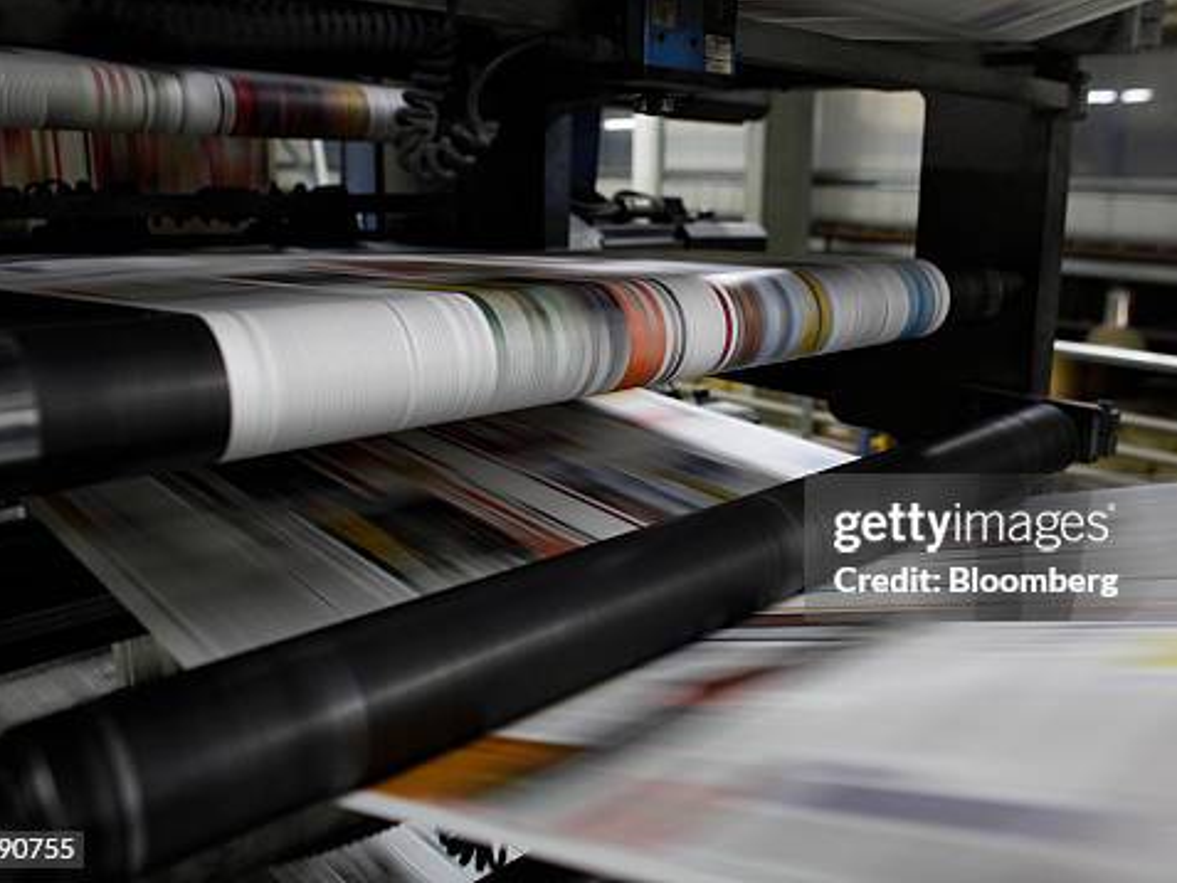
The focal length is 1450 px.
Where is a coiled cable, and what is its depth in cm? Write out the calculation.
Pixel: (447, 136)
Edge pixels: (415, 176), (529, 38)
Span in the image = √((529 - 415)² + (176 - 38)²) = 179 px
Actual span ≈ 18.0 cm
Depth = focal length · actual span / span in the image = 1450 · 18.0 / 179 = 145.8 cm
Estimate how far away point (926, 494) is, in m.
1.283
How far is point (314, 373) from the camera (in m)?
0.970
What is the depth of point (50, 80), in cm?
189.4
